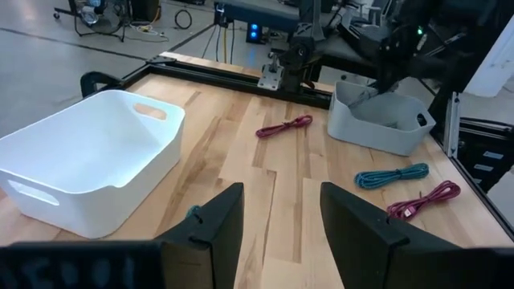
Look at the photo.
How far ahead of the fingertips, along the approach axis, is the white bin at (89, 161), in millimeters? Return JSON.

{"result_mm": 252}

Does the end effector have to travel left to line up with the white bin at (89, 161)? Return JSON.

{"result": true}

